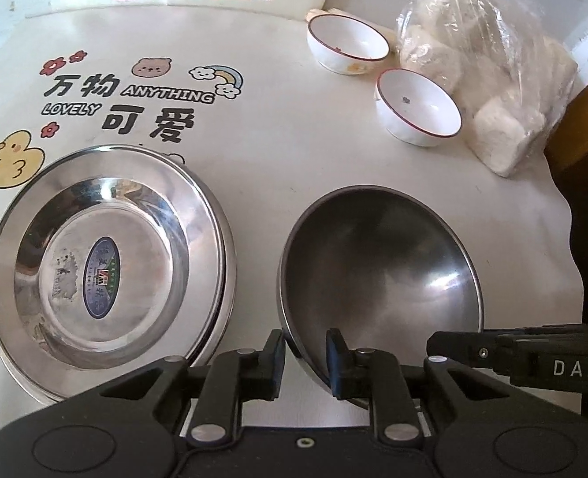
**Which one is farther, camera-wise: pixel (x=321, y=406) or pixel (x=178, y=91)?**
pixel (x=178, y=91)

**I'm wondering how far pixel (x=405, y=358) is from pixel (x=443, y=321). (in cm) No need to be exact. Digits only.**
3

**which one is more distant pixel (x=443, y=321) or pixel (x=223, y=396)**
pixel (x=443, y=321)

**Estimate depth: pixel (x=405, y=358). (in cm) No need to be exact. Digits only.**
18

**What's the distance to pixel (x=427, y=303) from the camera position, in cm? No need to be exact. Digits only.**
19

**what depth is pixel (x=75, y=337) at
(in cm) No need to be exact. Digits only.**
16

